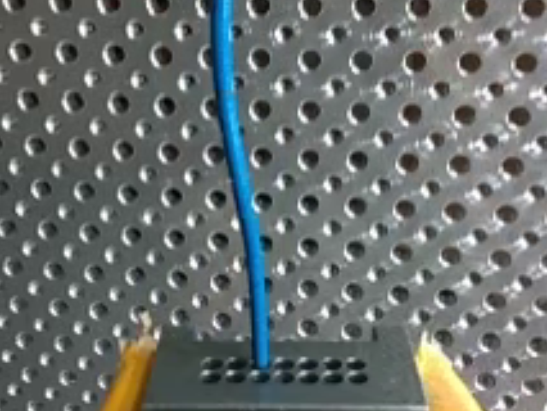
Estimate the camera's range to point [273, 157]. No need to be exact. 322 millimetres.
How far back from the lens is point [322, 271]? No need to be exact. 336 millimetres.
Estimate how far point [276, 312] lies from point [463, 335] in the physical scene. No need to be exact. 83 millimetres.
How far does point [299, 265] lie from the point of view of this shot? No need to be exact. 337 millimetres.
